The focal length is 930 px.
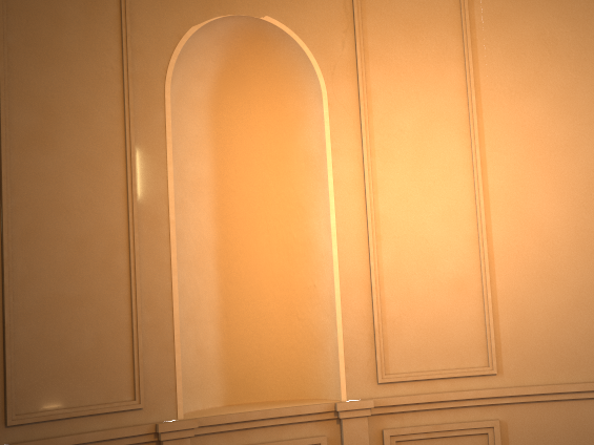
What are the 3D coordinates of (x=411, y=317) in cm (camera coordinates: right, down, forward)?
(67, 56, 545)

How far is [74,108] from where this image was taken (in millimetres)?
4945

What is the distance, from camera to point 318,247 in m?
5.59

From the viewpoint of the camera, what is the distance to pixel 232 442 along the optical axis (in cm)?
515

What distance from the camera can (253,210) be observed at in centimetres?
579

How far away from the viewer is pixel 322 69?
18.2ft

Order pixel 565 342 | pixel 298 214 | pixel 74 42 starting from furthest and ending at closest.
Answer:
pixel 298 214, pixel 565 342, pixel 74 42

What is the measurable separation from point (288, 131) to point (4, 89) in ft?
5.69

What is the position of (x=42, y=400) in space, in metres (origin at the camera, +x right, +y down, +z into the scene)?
(-1.22, 0.86, 4.68)

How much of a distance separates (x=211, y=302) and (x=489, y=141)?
6.31ft

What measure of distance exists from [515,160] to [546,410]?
4.90 ft

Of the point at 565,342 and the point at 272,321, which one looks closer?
the point at 565,342

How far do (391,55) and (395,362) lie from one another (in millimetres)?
1842

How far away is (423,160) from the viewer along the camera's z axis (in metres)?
5.54

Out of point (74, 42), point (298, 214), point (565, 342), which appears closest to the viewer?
point (74, 42)

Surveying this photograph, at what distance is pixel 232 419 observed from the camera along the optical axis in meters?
5.12

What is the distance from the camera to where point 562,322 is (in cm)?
538

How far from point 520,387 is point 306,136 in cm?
197

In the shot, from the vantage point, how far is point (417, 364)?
213 inches

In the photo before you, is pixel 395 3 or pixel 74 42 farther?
pixel 395 3

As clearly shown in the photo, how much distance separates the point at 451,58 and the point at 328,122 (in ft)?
2.83

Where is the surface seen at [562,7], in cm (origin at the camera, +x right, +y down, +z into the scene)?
(162, -131, 552)
